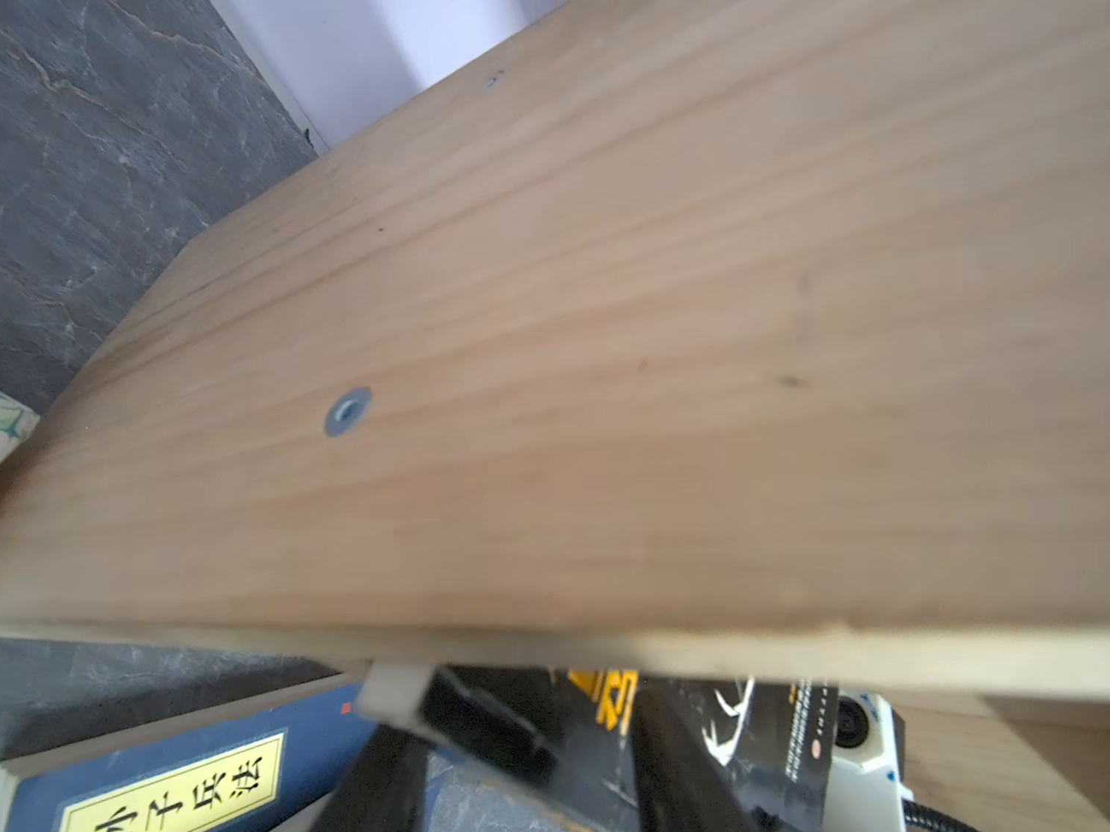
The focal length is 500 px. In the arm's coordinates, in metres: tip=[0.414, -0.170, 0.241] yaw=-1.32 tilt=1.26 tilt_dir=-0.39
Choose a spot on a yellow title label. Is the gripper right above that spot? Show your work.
Yellow title label: pixel (138, 819)
Where the gripper would land: (516, 727)
Offset right in the picture ≈ 0.050 m, after correcting for the viewing angle (in raw pixels, the point is left of the landing spot)
Offset up in the picture ≈ -0.044 m
Picture right, in the arm's axes = (cos(yaw), sin(yaw)) = (cos(-1.32), sin(-1.32)) = (0.248, -0.969)
Picture up, in the arm's axes = (-sin(yaw), cos(yaw)) = (0.969, 0.248)
Move = offset right × picture right + offset up × picture up = 0.050 × (0.248, -0.969) + (-0.044) × (0.969, 0.248) = (-0.030, -0.059) m
Goal = tip + move = (0.414, -0.170) + (-0.030, -0.059) = (0.384, -0.229) m
Distance to move = √((-0.030)² + (-0.059)²) = 0.066 m
Lined up (within 0.02 m)? 0.066 ≥ 0.02, so no
